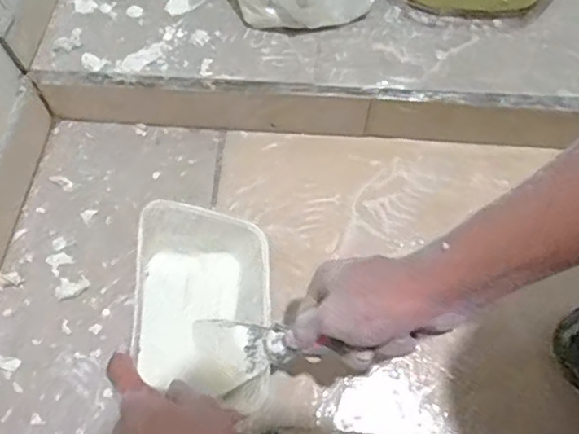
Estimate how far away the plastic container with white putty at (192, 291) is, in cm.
53.7
